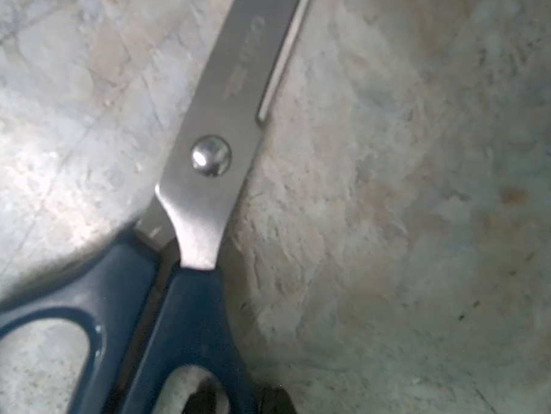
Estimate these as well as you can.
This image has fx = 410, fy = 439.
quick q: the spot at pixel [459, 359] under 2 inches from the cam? Nope.
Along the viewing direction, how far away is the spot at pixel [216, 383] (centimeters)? 9.6 centimeters.
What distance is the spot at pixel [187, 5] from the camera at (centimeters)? 7.0 centimeters.
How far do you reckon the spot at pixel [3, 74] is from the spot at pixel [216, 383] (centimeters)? 7.5 centimeters.
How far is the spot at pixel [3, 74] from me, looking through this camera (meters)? 0.068 meters.
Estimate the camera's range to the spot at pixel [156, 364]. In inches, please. 3.4 inches.
